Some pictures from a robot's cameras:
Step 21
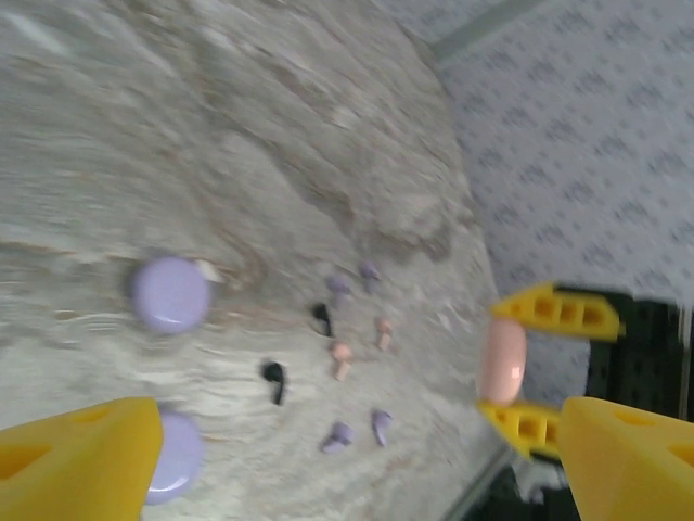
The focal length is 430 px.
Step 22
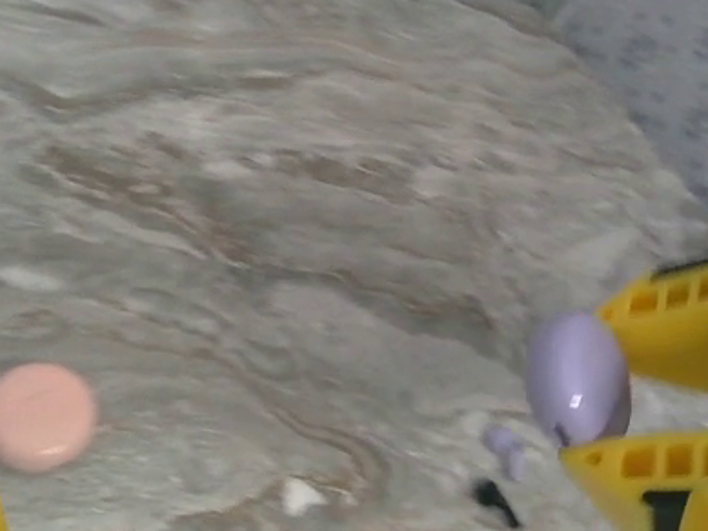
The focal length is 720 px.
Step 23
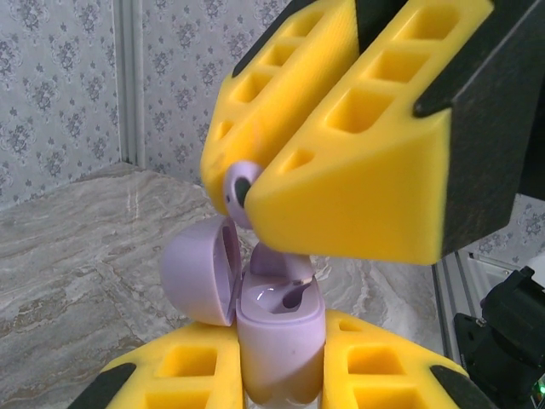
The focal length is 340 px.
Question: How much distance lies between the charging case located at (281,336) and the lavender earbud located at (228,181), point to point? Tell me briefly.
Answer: My estimate is 1.4 in.

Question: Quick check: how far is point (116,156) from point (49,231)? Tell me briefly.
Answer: It's about 12.9 in.

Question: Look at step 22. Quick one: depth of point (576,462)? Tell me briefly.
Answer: It's about 9.0 in away.

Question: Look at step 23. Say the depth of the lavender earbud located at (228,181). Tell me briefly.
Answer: It's about 2.8 in away.

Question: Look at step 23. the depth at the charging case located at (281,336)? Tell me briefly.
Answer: Around 2.7 in.

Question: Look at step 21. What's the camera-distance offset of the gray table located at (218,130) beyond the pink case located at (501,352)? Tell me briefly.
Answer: 5.0 in.

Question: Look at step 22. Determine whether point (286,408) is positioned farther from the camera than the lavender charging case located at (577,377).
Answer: Yes

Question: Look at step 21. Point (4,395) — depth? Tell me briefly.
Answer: Looks like 8.1 in.

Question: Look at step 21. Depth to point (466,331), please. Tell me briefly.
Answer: It's about 24.7 in away.

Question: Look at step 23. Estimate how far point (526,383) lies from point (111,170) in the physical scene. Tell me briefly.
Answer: My estimate is 31.1 in.

